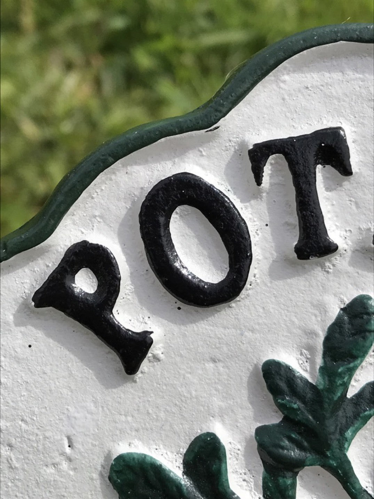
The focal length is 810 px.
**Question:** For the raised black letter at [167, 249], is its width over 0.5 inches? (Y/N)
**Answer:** Y

